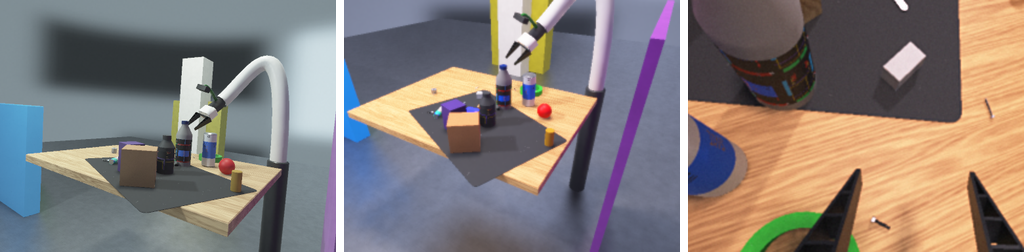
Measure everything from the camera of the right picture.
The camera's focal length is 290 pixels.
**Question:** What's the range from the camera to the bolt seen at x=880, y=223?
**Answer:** 11.4 in

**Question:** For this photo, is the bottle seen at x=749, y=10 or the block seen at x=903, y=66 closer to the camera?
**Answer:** the bottle

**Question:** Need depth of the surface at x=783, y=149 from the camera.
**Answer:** 12.3 in

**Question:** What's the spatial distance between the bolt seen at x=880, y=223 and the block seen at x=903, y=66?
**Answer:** 6.5 in

